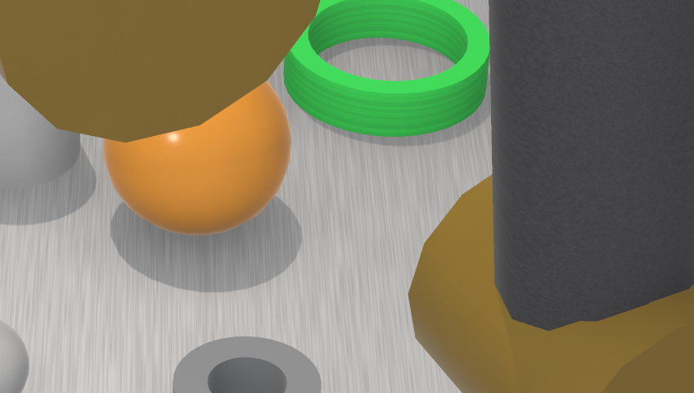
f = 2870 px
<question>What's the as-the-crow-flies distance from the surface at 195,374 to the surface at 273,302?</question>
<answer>About 8 cm</answer>
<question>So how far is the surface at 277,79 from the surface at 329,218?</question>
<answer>About 12 cm</answer>
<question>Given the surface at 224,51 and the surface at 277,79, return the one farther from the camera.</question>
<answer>The surface at 277,79</answer>
